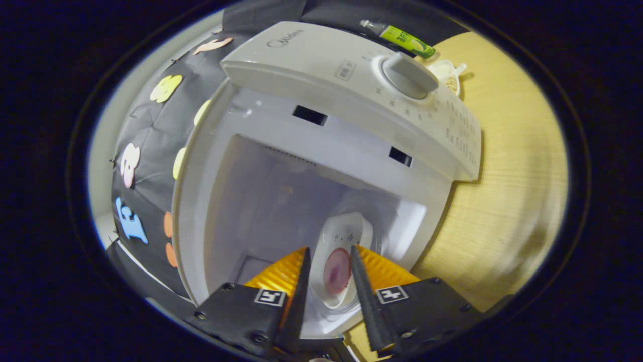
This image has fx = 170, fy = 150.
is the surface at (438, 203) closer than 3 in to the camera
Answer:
No
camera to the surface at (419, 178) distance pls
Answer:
5 in
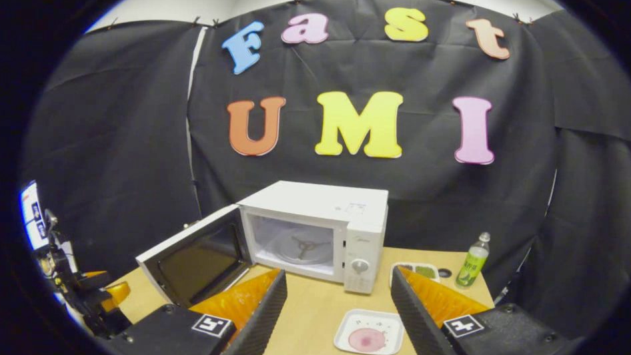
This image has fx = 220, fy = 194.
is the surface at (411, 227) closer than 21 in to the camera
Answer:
No
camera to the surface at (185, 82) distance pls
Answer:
35 in
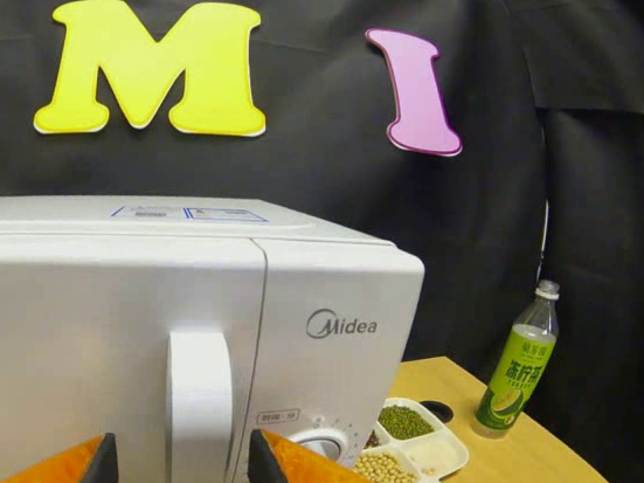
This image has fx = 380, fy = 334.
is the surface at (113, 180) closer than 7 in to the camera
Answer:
No
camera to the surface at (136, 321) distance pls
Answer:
4 in
